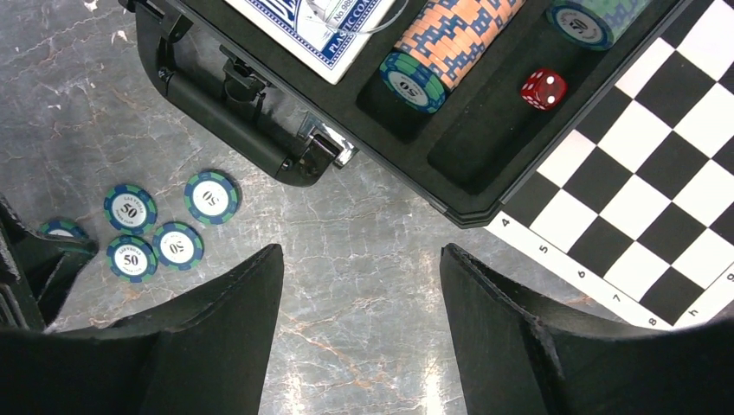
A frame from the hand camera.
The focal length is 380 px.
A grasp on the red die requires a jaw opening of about 0.022 m.
